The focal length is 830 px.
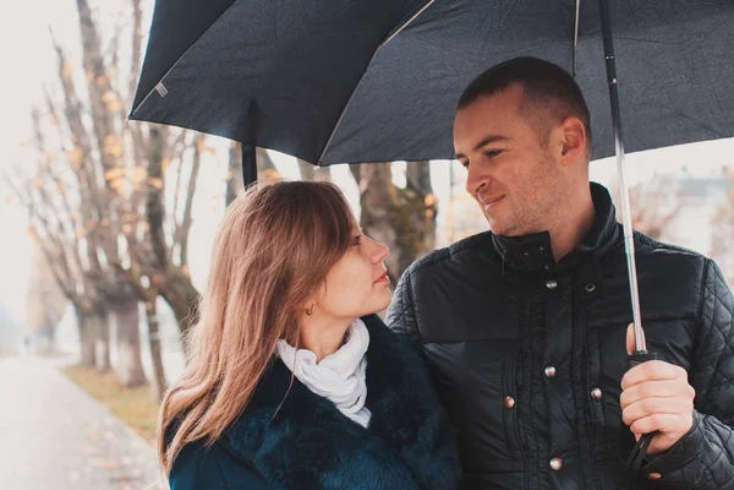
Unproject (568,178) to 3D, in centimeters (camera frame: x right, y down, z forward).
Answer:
(71, -23, 292)

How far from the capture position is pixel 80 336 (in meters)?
39.7

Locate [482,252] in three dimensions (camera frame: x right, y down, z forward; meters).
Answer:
(0.42, 0.03, 3.01)

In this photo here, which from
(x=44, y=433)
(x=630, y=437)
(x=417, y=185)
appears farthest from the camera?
(x=44, y=433)

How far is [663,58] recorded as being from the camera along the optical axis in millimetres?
3154

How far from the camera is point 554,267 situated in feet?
8.95

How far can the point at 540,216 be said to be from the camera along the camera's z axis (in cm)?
283

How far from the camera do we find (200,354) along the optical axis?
2.77m

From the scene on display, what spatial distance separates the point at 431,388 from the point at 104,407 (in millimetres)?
18339

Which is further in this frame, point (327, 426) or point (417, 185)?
point (417, 185)

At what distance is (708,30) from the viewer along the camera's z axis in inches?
118

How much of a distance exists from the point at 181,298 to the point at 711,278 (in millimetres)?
7947

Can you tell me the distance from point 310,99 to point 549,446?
1517mm

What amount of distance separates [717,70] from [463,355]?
145cm

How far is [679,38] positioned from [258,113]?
1574 mm

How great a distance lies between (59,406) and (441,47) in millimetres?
19866

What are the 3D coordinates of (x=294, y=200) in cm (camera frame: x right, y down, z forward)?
(-24, -15, 277)

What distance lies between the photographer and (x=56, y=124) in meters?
15.7

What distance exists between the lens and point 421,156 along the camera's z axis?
360 cm

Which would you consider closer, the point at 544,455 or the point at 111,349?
the point at 544,455

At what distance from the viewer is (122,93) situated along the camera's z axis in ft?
37.1

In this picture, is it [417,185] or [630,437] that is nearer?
[630,437]

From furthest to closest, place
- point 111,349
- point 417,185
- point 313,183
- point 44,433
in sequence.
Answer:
point 111,349 → point 44,433 → point 417,185 → point 313,183
